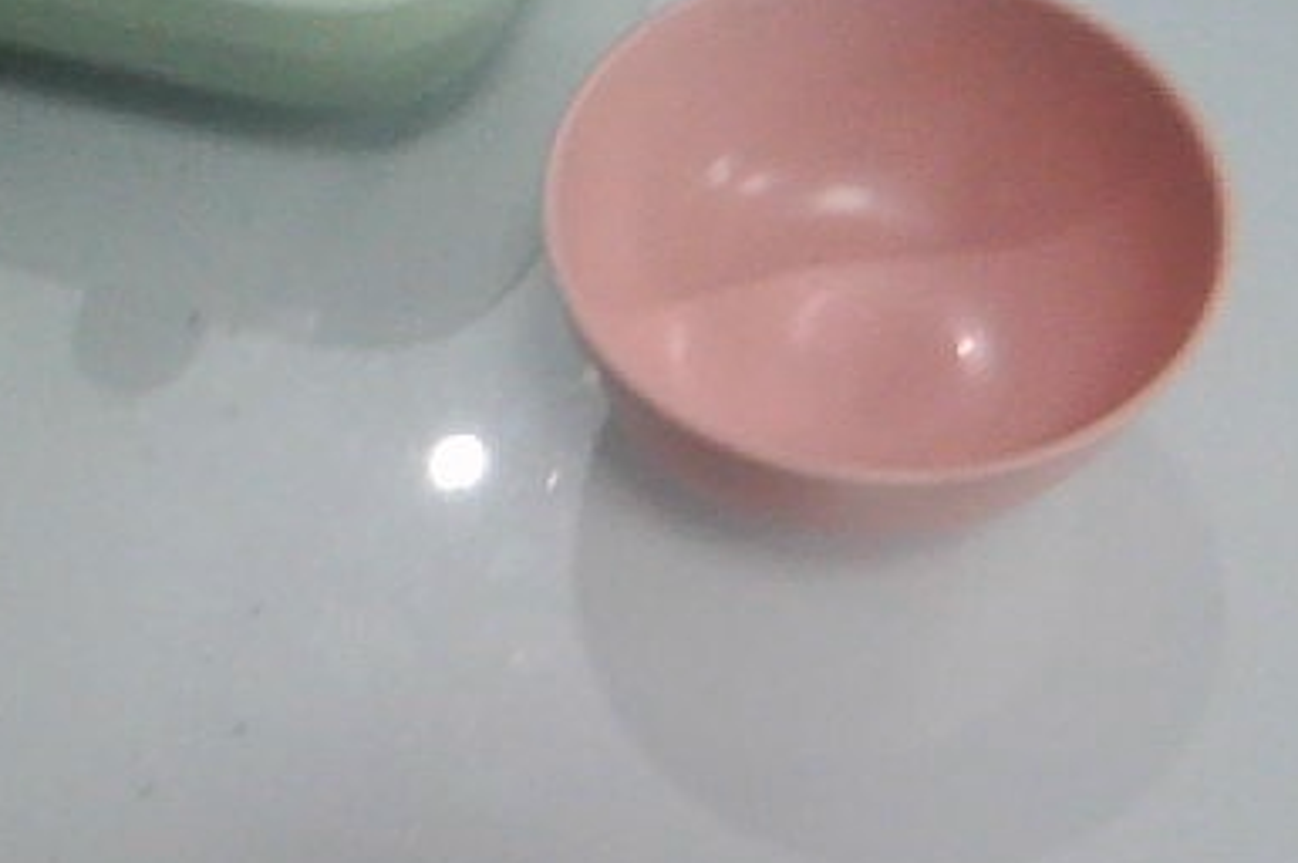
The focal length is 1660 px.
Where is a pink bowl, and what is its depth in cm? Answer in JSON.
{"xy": [881, 217], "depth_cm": 36.7}
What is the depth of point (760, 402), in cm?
36.0
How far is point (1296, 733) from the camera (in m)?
0.334
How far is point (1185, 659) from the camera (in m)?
0.342
